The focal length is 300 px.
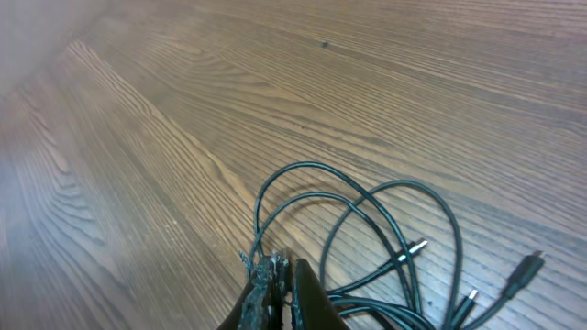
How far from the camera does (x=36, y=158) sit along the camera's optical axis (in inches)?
20.41

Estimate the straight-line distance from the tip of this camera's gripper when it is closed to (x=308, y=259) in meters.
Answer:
0.172

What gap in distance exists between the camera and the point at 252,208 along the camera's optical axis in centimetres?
30.6

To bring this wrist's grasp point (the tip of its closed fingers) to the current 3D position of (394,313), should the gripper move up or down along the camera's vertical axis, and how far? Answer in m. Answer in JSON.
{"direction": "down", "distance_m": 0.071}

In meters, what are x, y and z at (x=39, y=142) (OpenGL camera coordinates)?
(-0.462, 0.038, -0.542)

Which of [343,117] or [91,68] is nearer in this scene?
[343,117]

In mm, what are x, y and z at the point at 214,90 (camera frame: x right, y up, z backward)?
(-112, 106, -433)

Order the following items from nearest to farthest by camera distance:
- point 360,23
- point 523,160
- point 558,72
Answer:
point 523,160 → point 558,72 → point 360,23

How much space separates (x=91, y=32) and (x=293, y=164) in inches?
29.33

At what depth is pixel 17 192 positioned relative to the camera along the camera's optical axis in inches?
18.95

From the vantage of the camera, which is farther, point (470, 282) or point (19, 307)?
point (19, 307)

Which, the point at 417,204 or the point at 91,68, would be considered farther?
the point at 91,68

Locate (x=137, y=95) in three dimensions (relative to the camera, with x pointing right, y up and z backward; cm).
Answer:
(-26.1, 11.5, -50.3)

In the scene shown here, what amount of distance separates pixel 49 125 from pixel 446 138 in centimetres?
67.5

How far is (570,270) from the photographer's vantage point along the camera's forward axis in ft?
0.639

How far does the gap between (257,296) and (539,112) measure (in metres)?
0.299

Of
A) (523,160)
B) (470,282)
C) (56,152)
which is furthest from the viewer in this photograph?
(56,152)

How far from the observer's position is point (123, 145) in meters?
0.445

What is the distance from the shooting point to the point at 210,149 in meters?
0.372

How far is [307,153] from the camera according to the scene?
317 mm

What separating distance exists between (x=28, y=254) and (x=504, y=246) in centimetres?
53.9

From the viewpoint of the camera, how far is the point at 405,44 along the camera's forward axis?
0.347 meters

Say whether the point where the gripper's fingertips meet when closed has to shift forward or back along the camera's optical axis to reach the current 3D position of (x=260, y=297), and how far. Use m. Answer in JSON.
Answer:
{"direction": "back", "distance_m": 0.028}

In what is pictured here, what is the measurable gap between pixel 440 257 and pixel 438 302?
0.105 feet

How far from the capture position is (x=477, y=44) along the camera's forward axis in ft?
1.022

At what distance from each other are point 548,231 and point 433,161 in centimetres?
9.3

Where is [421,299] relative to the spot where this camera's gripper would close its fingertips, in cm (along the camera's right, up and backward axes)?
(9.5, -6.4, -12.1)
